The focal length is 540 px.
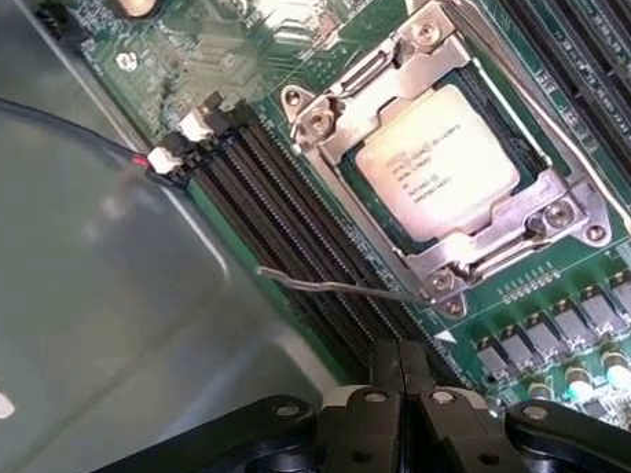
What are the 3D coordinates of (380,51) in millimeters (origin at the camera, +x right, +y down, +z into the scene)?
(20, -58, 166)

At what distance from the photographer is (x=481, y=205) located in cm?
17.1

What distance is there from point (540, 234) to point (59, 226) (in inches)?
6.09

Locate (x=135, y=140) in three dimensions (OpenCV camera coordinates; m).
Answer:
(-0.071, -0.038, 0.219)

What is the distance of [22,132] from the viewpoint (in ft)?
0.60

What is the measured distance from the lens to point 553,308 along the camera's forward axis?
0.591ft

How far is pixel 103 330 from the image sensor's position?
17.1cm

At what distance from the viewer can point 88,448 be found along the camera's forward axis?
0.15m

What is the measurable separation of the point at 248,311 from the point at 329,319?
3.2 centimetres

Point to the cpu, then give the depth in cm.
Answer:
[439, 162], 17.0 cm

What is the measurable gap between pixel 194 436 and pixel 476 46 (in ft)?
0.43

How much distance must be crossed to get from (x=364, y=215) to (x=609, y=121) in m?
0.08

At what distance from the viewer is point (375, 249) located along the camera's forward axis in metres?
0.20

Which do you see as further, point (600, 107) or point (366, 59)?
point (366, 59)

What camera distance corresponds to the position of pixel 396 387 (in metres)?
0.12

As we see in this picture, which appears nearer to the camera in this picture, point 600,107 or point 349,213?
point 600,107

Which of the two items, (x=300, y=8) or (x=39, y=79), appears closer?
(x=300, y=8)

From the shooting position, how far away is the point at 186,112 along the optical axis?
0.21 metres

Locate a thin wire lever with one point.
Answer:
(330, 286)
